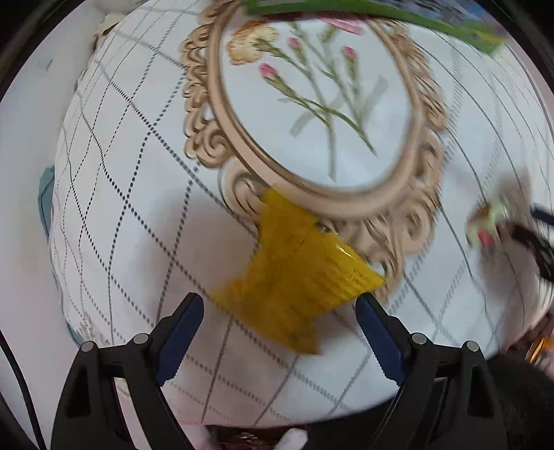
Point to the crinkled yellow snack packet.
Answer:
[297, 272]

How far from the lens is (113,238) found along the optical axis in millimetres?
155

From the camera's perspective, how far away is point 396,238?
121mm

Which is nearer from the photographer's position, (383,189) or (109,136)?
(383,189)

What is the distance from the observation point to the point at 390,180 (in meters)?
0.116

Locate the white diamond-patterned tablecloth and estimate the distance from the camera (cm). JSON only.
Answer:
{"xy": [131, 193], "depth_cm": 14.3}

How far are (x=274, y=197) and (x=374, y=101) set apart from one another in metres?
0.094

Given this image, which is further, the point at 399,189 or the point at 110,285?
the point at 110,285

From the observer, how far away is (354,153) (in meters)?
0.116

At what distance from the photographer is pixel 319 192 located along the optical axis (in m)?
0.121

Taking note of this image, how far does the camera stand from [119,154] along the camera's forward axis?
0.145 metres

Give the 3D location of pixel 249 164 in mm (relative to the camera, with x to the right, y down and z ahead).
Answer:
(-17, -43, 125)

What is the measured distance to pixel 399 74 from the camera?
103 millimetres

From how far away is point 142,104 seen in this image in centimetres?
13.7

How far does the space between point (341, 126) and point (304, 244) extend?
7.7 cm

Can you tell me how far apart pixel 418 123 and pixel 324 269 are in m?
0.118

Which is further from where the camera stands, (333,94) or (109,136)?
(109,136)

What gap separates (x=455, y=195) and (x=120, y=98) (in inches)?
12.17

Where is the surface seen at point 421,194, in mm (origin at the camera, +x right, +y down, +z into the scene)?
(96, -26, 116)
